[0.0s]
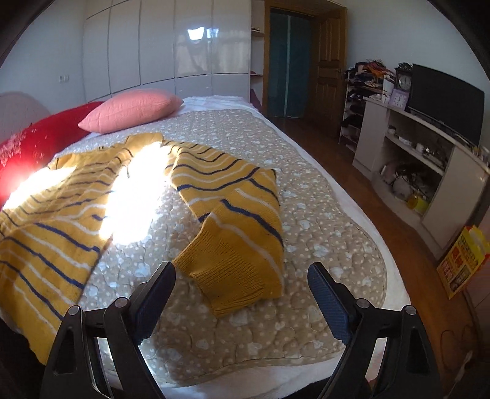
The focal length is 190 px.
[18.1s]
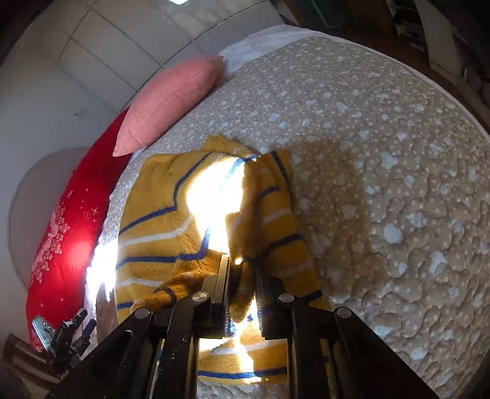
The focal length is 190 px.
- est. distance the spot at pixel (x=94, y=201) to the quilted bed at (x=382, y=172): 77.0 cm
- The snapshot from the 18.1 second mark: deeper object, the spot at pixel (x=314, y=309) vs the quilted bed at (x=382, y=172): The quilted bed at (x=382, y=172)
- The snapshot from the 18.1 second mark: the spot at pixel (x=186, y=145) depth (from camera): 35.2 cm
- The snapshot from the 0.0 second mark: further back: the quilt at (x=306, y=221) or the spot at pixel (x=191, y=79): The spot at pixel (x=191, y=79)
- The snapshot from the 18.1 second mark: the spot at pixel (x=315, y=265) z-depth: 13.1 cm
